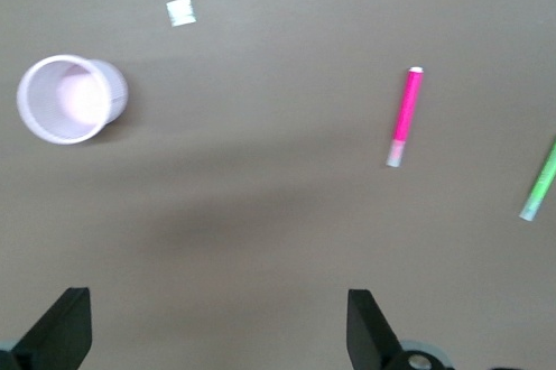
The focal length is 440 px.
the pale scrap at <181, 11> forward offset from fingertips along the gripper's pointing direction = 0.374 metres
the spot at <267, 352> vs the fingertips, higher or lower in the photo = lower
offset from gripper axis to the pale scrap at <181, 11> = 0.071 metres left; 0.178 metres up
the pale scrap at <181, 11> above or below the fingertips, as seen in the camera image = above
